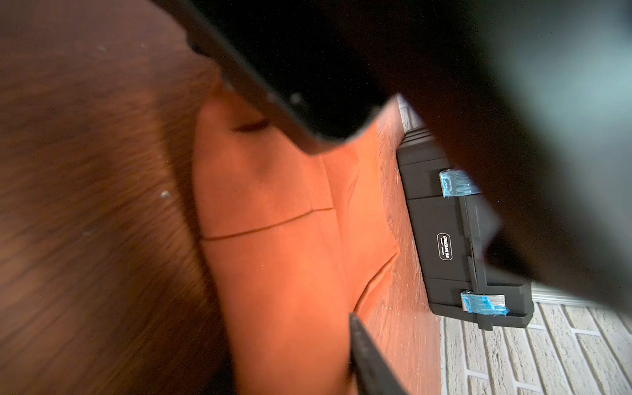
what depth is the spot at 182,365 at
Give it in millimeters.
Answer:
78 millimeters
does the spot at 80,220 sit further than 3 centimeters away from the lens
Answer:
Yes
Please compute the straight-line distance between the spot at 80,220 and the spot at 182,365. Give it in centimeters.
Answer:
6 centimeters
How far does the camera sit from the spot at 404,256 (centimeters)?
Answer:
40 centimeters
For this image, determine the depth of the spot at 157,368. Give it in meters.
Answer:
0.07 meters
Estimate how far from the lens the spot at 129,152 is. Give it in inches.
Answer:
3 inches
